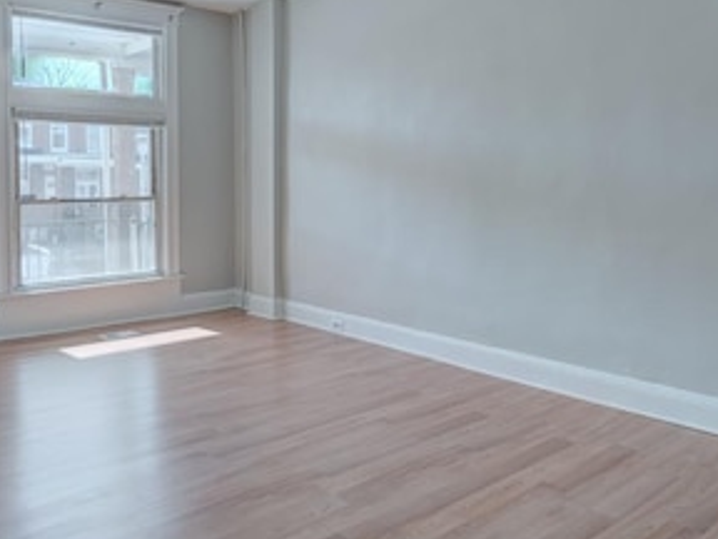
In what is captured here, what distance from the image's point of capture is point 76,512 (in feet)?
7.47

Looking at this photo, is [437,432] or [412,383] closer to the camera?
[437,432]

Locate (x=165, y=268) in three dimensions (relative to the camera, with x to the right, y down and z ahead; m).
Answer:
(-1.73, -0.02, 5.49)

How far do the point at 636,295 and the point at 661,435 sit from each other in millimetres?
689

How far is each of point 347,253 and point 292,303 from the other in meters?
0.78

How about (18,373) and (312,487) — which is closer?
(312,487)

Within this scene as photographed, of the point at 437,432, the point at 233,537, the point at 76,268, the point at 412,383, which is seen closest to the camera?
the point at 233,537

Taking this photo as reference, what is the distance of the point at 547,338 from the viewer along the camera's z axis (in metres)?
4.24

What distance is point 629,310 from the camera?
3938 mm

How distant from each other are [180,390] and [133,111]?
2.58m

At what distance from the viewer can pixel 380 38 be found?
4741 mm

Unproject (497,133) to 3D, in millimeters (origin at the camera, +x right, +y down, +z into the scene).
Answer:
(774, -870, 4266)

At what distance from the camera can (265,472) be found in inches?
109

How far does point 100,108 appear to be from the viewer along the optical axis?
4798 millimetres

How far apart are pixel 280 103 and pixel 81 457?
3600 millimetres

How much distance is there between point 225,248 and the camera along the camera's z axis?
594 cm

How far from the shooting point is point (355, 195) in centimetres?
508

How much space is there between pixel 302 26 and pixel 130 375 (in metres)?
3.14

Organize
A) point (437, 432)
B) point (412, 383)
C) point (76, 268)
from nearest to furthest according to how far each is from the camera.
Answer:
point (437, 432), point (412, 383), point (76, 268)

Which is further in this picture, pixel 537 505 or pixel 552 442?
pixel 552 442

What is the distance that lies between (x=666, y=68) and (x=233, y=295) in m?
3.80

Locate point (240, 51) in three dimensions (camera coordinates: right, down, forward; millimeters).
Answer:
(-1110, -2023, 5681)

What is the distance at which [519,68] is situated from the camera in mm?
4122
